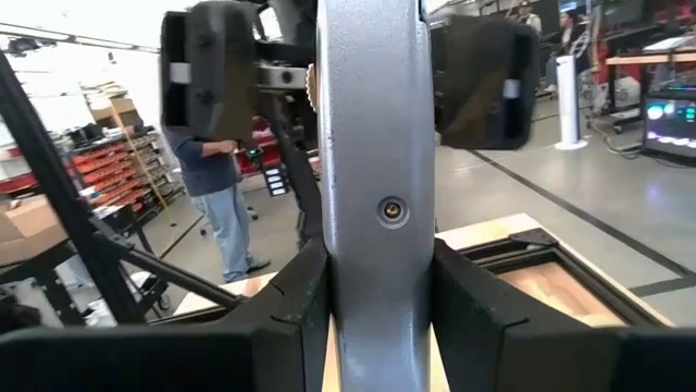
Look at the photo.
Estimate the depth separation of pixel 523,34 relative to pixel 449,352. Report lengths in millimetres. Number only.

91

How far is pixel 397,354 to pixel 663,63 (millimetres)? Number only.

3484

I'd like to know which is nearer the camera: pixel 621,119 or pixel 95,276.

pixel 95,276

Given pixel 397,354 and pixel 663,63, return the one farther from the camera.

pixel 663,63

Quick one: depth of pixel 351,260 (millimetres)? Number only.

89

